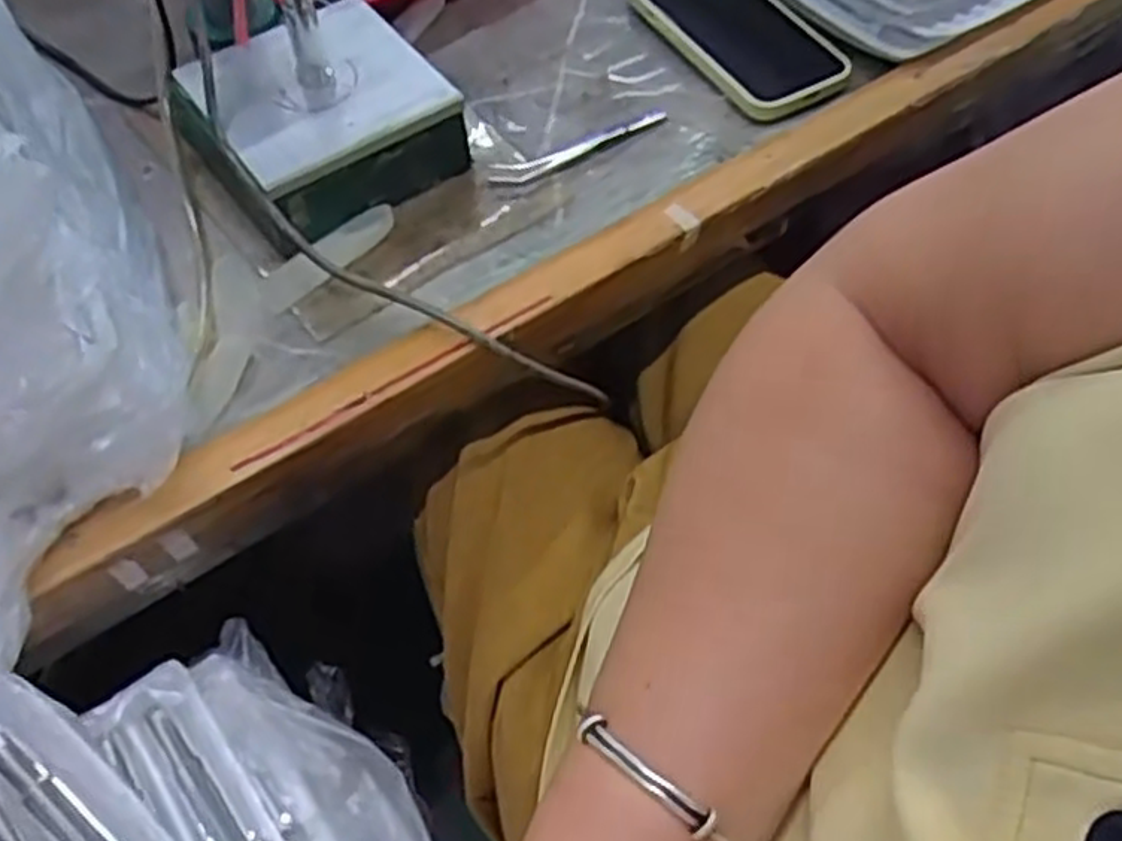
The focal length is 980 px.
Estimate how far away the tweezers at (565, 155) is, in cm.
58.4
